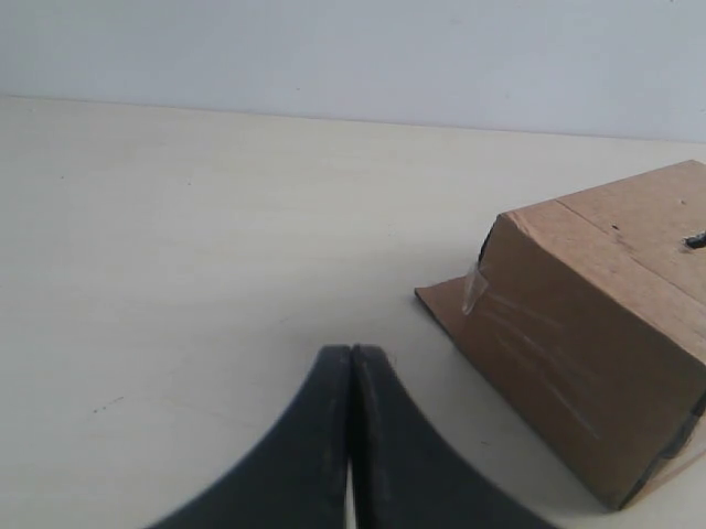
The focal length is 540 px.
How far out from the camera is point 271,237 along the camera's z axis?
455mm

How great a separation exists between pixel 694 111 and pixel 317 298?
1.878 feet

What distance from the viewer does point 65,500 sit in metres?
0.264

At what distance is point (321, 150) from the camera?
59.7 cm

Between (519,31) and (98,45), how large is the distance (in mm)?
470

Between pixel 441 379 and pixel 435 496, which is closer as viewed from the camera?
pixel 435 496

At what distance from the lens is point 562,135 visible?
689 mm

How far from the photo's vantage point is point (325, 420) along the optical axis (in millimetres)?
85

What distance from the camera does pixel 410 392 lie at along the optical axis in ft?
1.096

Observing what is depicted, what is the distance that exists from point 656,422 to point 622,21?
51.5cm

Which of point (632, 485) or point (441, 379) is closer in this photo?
point (632, 485)

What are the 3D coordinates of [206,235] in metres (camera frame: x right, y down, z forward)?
(-0.119, -0.004, 0.449)

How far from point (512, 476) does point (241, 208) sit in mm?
309

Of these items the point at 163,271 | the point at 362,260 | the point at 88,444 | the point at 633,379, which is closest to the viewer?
the point at 633,379

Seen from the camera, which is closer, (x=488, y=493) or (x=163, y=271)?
(x=488, y=493)

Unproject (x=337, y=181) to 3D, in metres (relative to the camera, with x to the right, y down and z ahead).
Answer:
(-0.014, -0.059, 0.544)

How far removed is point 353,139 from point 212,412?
392 millimetres

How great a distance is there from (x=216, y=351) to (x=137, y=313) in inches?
2.60

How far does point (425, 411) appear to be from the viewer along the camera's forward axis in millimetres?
324

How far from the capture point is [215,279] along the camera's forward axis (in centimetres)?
40.5

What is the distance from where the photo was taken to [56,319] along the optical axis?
36.0 cm

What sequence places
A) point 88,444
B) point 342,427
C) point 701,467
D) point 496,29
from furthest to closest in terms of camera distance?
point 496,29 > point 701,467 > point 88,444 > point 342,427

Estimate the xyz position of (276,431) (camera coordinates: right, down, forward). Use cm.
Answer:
(-1.1, 2.8, 8.1)
